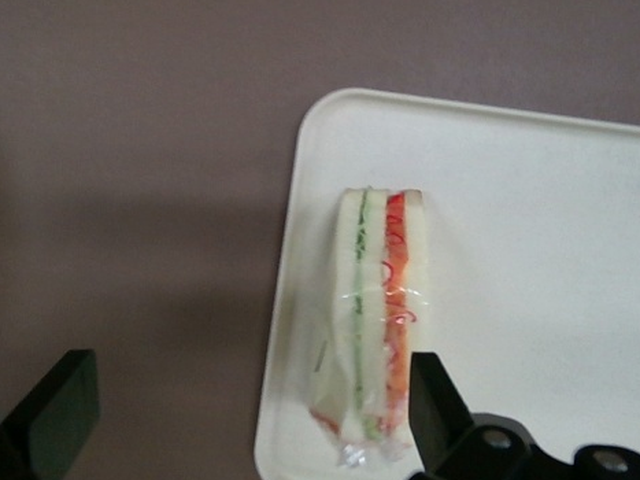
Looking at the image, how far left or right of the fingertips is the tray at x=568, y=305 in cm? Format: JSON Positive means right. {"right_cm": 17.9}
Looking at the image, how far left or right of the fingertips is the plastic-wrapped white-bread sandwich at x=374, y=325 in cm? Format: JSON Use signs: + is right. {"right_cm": 5.2}
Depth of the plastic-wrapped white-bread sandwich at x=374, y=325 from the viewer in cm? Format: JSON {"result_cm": 26.7}
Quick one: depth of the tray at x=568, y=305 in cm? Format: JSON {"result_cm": 32.3}
